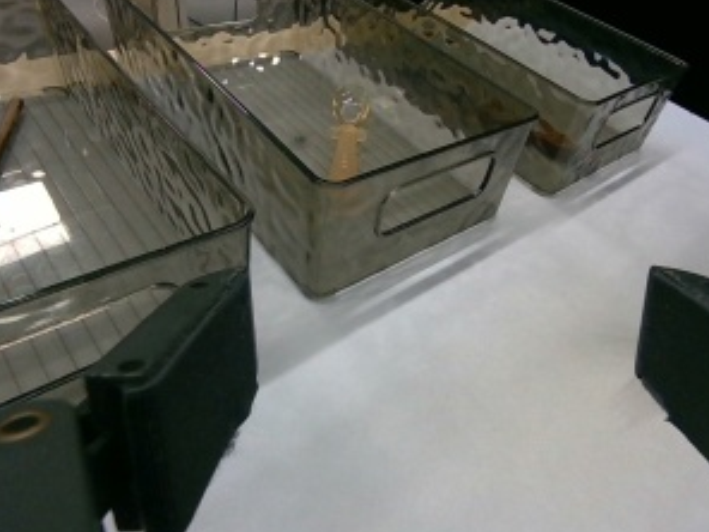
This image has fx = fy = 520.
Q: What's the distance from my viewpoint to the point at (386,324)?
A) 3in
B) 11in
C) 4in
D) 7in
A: B
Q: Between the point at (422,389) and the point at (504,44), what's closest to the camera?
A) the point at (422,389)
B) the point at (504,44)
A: A
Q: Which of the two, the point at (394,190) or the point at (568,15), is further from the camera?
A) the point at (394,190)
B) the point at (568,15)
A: B
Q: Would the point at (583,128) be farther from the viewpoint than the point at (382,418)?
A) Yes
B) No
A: A
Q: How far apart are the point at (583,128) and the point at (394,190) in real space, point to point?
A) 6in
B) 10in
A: A
